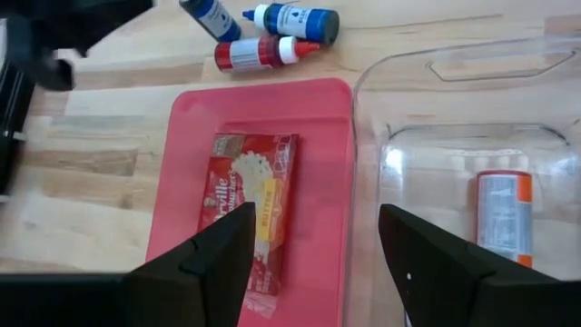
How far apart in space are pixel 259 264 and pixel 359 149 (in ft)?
0.494

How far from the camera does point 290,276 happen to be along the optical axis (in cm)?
29.1

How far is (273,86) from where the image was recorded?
267 mm

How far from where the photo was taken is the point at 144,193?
0.386 meters

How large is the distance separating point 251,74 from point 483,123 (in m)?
0.253

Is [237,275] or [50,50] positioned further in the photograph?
[50,50]

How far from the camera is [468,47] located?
0.907 feet

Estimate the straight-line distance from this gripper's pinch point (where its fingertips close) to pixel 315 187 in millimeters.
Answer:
191

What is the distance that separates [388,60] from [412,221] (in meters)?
0.255

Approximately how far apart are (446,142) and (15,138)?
651 millimetres

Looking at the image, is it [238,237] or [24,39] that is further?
[24,39]

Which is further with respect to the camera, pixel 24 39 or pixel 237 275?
pixel 24 39

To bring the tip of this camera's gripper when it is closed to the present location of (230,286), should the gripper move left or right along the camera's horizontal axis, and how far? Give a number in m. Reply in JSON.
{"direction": "left", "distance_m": 0.026}

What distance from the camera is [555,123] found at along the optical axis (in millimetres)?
240

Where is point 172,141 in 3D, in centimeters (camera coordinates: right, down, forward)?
(-12.2, -2.5, 30.6)

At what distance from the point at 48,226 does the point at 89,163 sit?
116mm

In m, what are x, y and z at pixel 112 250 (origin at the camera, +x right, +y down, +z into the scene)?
(-0.236, 0.112, 0.387)

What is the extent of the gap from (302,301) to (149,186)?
24.4 cm

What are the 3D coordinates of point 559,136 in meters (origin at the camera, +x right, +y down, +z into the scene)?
(0.218, -0.023, 0.237)

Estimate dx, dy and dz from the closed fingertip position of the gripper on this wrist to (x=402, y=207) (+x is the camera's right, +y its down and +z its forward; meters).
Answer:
(0.091, 0.020, 0.160)

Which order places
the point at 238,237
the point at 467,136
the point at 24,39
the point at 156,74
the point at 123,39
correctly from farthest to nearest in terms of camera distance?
the point at 123,39 → the point at 156,74 → the point at 467,136 → the point at 24,39 → the point at 238,237

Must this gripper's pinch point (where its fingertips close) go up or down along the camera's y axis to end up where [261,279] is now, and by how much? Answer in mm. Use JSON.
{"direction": "down", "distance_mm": 91}

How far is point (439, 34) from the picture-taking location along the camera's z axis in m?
0.289

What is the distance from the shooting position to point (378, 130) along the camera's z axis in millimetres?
292

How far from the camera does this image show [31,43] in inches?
8.30

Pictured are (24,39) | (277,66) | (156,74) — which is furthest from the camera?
(156,74)

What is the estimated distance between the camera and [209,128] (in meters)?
0.347
